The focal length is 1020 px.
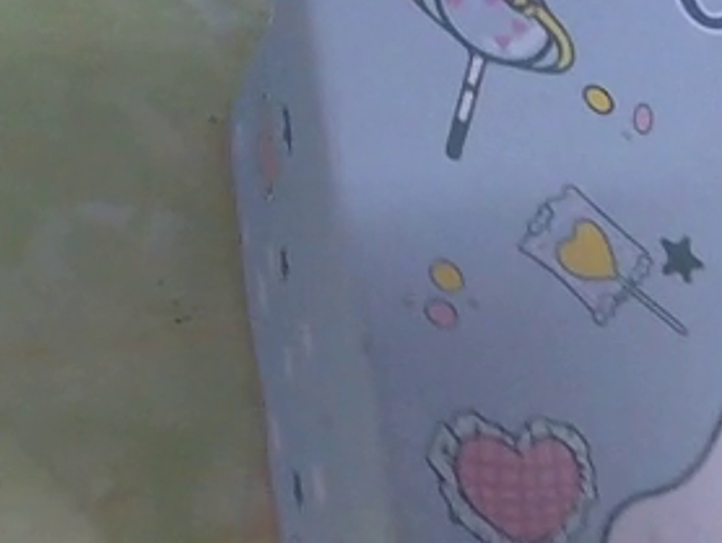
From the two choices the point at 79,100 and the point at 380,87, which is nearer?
the point at 380,87

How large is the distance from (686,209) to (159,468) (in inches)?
3.86

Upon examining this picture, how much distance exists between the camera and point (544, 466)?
111 mm

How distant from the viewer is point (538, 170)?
0.117 metres

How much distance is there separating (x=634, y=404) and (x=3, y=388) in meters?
0.105

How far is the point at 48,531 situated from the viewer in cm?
16.6

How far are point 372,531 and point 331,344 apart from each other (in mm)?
23

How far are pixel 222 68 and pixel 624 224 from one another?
98 millimetres

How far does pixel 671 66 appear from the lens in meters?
0.126

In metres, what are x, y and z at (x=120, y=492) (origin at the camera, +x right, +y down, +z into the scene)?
(-0.040, 0.037, 0.170)

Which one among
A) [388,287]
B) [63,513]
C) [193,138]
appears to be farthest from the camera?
[193,138]

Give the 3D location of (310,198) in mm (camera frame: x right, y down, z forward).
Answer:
(-6, -9, 123)

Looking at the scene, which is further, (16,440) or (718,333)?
(16,440)

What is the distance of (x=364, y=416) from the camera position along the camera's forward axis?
0.362 feet

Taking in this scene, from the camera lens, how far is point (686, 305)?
0.120 meters

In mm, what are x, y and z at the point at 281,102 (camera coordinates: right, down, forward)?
(-10, -22, 134)

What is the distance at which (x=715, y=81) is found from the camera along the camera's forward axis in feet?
0.419

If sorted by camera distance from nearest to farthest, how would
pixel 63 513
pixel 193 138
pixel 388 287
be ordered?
pixel 388 287
pixel 63 513
pixel 193 138

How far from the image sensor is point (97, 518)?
0.168 m

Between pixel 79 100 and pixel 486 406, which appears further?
pixel 79 100

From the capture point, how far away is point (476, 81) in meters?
0.118

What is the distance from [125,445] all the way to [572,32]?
0.100 metres
